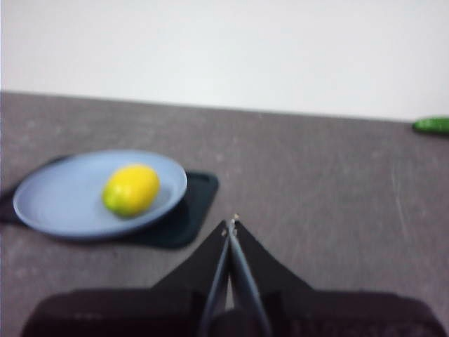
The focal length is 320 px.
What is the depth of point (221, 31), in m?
0.719
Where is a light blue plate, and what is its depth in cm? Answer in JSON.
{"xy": [58, 201], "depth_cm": 40.3}
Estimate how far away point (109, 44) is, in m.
0.772
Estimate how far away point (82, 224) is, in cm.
36.9
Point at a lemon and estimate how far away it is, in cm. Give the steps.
Position in the image: (131, 189)
Edge pixels: (116, 213), (146, 166)
Apparent span = √((146 − 116)² + (213 − 166)²) = 56 px
Real span ≈ 6.8 cm
Depth = focal length × real span / apparent span = 320 × 6.8 / 56 = 38.9 cm
